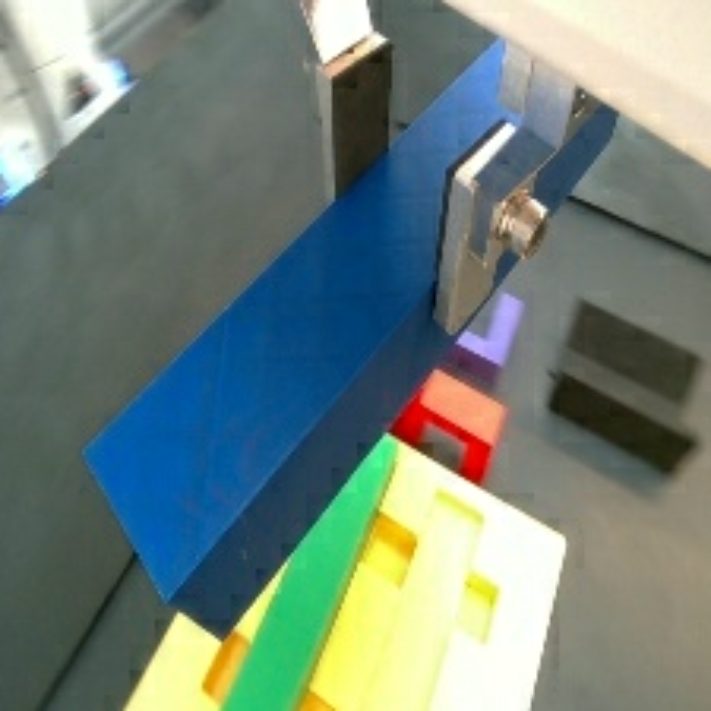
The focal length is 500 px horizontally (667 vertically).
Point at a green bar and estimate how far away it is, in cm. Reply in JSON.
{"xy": [263, 703], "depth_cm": 29.0}
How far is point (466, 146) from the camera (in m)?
0.172
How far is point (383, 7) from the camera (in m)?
0.665
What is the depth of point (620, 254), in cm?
56.8
